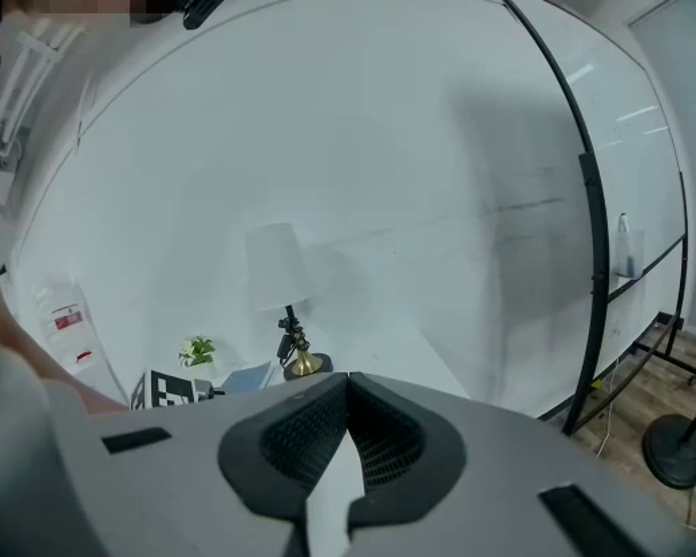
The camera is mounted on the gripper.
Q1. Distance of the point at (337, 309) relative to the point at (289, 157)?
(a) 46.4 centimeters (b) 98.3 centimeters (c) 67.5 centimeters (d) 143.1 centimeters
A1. a

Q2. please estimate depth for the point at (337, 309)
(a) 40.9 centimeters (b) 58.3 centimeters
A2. b

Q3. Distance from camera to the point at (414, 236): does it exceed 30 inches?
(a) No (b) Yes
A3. a

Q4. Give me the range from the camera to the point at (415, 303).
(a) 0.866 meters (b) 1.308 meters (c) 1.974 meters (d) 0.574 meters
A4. d

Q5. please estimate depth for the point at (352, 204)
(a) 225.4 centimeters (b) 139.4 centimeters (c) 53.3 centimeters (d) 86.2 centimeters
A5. c

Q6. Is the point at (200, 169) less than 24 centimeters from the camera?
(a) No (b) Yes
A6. a

